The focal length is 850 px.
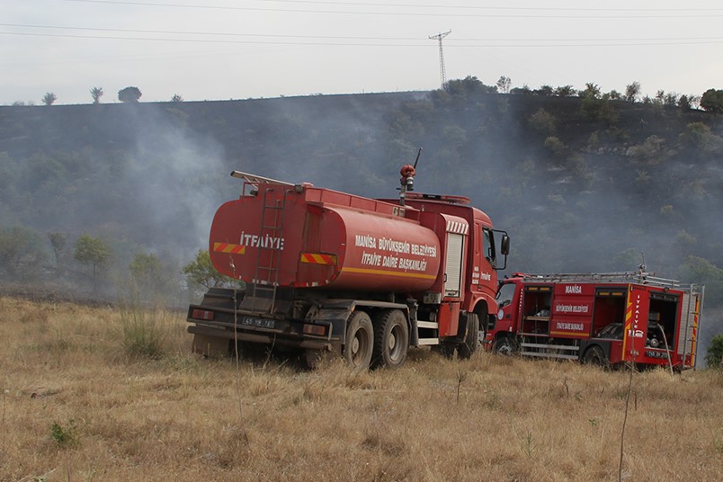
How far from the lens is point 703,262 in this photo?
145ft

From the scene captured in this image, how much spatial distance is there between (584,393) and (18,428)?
818 cm

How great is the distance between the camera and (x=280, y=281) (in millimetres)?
13959

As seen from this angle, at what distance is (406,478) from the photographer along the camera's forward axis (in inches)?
265

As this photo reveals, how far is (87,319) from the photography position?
19.0 m

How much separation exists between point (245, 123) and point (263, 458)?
6857cm

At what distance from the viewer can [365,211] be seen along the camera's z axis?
1481 cm

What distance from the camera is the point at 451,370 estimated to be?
15.7 meters

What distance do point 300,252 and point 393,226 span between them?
2.10 m

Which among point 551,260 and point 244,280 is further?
point 551,260

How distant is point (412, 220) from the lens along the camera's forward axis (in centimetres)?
1654

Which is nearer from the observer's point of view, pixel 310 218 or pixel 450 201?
pixel 310 218

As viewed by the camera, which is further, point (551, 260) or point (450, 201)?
point (551, 260)

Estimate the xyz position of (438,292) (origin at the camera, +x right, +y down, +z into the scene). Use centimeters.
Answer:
(153, 102, 1673)

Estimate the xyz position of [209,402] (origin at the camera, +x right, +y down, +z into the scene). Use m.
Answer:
(-1.68, 1.81, 9.85)

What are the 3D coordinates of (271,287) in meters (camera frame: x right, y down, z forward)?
(-1.45, 0.76, 14.23)

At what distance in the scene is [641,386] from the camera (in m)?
14.4

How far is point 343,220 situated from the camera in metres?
13.6

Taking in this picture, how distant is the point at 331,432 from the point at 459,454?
146 cm

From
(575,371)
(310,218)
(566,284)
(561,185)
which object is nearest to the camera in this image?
(310,218)

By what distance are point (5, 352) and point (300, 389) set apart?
509cm

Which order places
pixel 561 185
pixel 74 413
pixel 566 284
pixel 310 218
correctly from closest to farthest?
pixel 74 413 < pixel 310 218 < pixel 566 284 < pixel 561 185

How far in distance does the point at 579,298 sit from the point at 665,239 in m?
34.9
